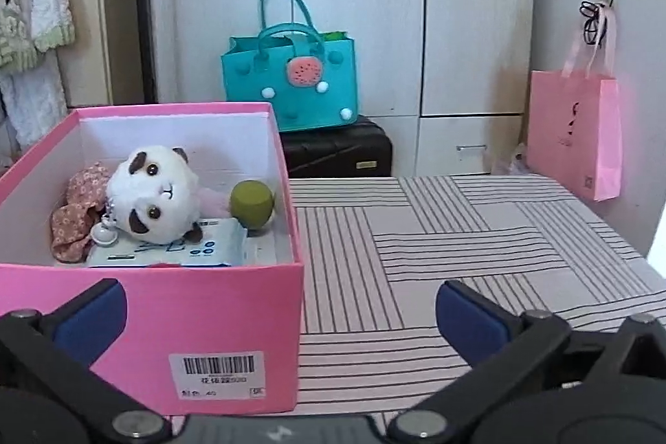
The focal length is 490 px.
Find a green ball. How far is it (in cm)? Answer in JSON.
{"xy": [250, 197], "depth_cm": 42.9}
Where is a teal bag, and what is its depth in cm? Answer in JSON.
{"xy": [293, 68], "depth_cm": 102.6}
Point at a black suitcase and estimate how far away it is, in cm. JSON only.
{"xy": [358, 150], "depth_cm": 108.8}
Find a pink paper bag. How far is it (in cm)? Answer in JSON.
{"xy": [573, 106], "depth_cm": 94.9}
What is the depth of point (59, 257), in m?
0.392
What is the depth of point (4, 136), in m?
1.347
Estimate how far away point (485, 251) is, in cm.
42.2
